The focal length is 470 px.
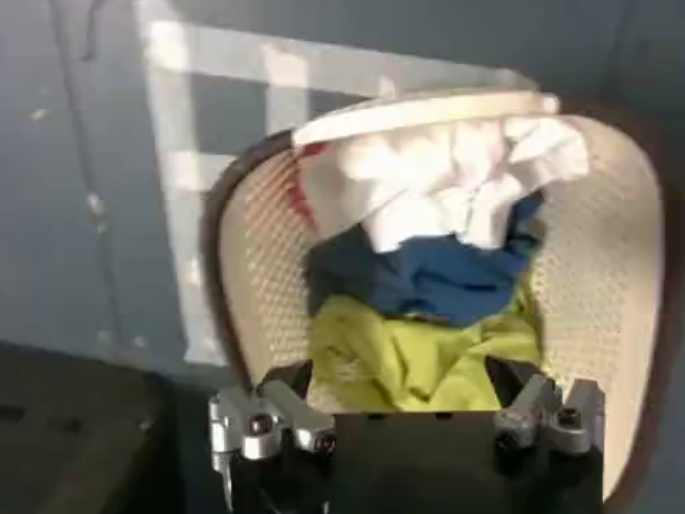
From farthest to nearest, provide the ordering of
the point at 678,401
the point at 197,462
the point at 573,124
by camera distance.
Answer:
the point at 197,462 > the point at 678,401 > the point at 573,124

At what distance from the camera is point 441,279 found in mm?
347

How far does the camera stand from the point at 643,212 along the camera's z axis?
290 millimetres

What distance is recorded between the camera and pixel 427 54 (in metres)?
0.296

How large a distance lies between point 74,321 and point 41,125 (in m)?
0.186

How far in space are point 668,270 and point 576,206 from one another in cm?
7.3

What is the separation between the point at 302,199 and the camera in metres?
0.337

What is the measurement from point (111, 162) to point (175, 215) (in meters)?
0.060

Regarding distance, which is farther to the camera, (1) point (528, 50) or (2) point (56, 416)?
(2) point (56, 416)

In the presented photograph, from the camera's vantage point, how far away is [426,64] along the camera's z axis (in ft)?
0.981

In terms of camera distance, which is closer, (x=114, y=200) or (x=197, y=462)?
(x=114, y=200)

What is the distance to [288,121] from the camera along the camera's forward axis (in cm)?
33.3

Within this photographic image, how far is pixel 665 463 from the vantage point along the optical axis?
0.423 m

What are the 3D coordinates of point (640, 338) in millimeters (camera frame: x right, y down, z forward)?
(214, 59, 318)

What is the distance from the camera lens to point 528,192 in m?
0.302

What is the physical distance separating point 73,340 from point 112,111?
0.788 feet

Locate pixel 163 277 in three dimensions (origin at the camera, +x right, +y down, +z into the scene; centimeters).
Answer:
(-15.4, 1.8, 41.8)
